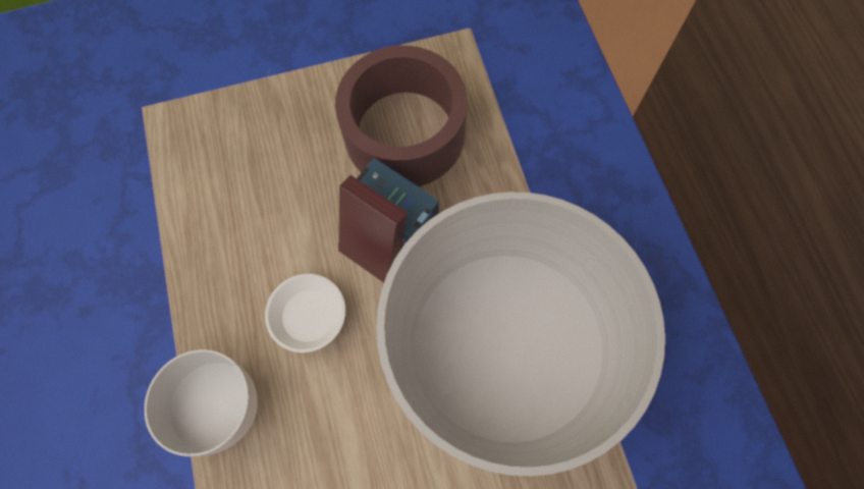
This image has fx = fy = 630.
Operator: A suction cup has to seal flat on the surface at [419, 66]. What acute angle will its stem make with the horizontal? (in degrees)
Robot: 0
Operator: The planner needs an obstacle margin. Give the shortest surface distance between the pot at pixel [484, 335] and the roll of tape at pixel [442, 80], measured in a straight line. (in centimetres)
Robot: 5.5
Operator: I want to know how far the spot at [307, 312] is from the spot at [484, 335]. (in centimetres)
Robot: 12.9
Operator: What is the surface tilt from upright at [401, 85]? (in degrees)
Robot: 0
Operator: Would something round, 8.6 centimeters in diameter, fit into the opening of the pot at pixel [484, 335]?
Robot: yep
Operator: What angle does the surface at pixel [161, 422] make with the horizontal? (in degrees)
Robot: 85
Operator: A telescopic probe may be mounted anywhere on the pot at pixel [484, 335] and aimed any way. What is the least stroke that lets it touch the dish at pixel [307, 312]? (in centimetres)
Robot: 4.0
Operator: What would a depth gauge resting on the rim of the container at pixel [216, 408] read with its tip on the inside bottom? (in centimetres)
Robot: 3.1
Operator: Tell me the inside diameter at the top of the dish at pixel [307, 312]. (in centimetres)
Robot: 5.3
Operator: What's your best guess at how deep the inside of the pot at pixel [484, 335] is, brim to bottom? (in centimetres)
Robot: 7.0
